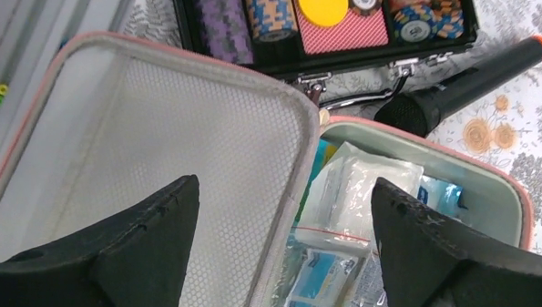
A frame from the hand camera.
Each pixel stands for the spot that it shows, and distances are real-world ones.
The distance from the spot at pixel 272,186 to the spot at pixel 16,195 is 20 centimetres.
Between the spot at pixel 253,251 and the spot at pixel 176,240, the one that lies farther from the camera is the spot at pixel 253,251.
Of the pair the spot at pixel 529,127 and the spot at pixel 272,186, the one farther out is the spot at pixel 529,127.
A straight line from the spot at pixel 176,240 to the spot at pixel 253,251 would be 15 centimetres long.
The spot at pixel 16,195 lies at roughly 30 centimetres from the camera.
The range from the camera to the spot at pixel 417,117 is 35 centimetres.
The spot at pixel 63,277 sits 6 centimetres from the camera.
